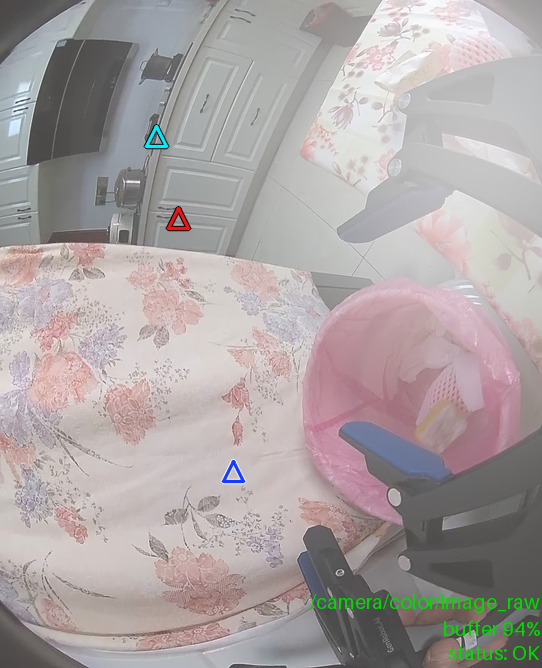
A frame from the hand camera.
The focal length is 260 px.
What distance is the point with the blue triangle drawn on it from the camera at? 11.8 inches
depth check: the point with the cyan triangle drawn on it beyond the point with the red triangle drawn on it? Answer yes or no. no
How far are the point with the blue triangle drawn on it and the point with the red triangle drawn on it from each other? 65.0 inches
